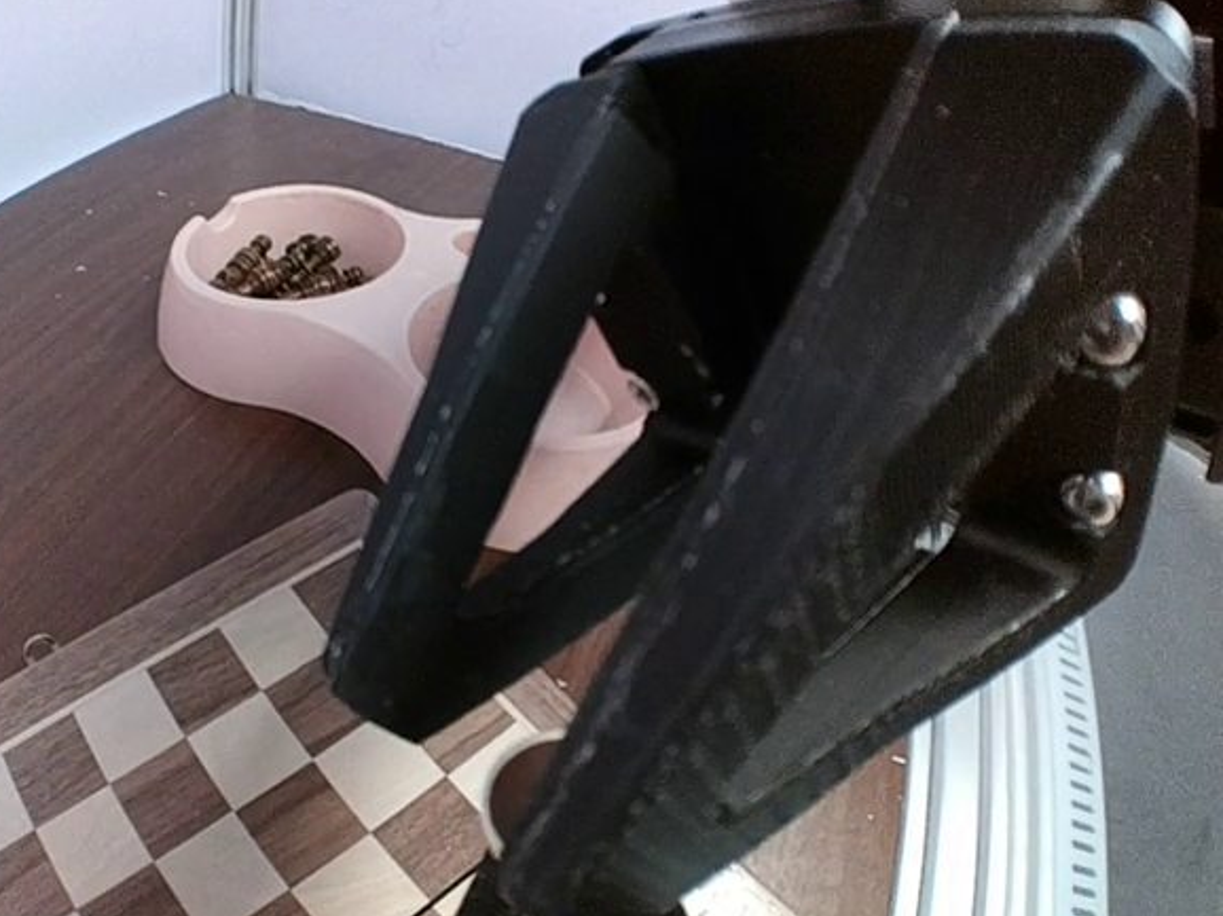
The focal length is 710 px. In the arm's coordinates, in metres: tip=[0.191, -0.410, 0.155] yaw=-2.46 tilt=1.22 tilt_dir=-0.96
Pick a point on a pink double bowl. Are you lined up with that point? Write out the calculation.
Pink double bowl: at (341, 360)
Going straight down, the gripper lands at: (571, 852)
Offset right in the image ≈ -0.088 m
Offset up in the image ≈ 0.227 m
Image right, in the arm's axes = (cos(yaw), sin(yaw)) = (cos(-2.46), sin(-2.46)) = (-0.777, -0.630)
Image up, in the arm's axes = (-sin(yaw), cos(yaw)) = (0.630, -0.777)
Move = offset right · image right + offset up · image up = -0.088 · (-0.777, -0.630) + 0.227 · (0.630, -0.777) = (0.211, -0.121) m
Goal = tip + move = (0.191, -0.410) + (0.211, -0.121) = (0.402, -0.531) m
Length of the move = √(0.211² + (-0.121)²) = 0.243 m
Lined up (within 0.02 m)? 0.243 ≥ 0.02, so no
